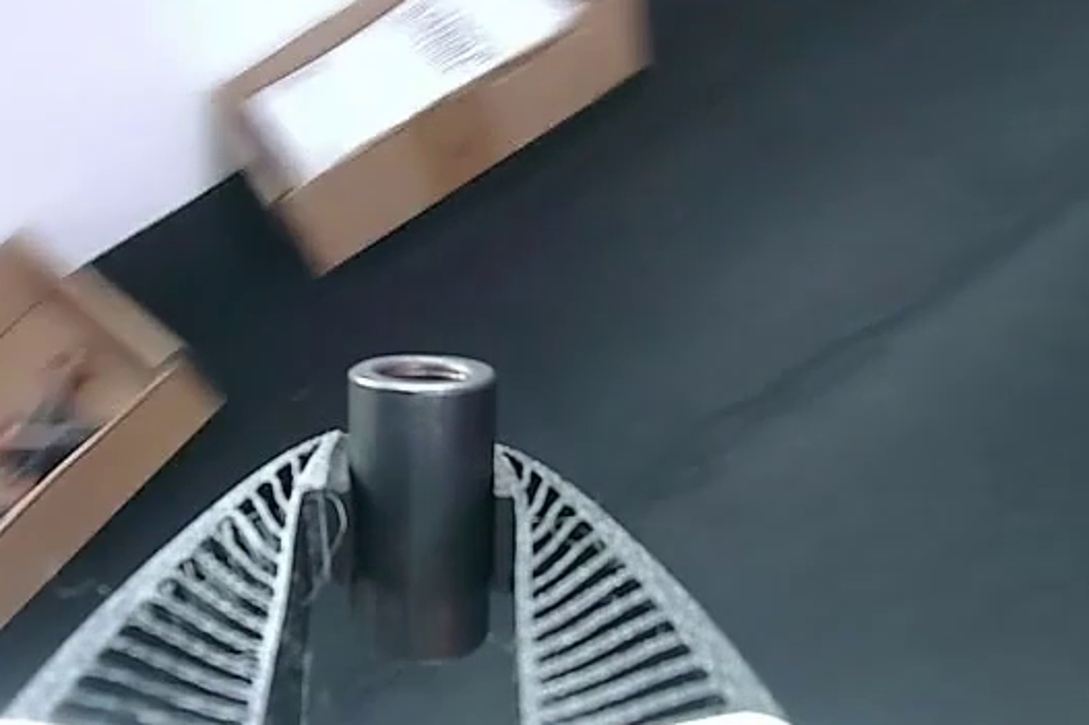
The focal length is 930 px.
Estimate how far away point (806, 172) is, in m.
0.398
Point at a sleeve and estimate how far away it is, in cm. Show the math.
Position in the image: (424, 500)
Edges: (420, 356), (420, 659)
Apparent span = 659 - 356 = 303 px
True span: about 4.0 cm
Distance from the camera = focal length * true span / apparent span = 930 * 4.0 / 303 = 12.3 cm
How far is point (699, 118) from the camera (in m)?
0.436
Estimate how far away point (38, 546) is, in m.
0.369
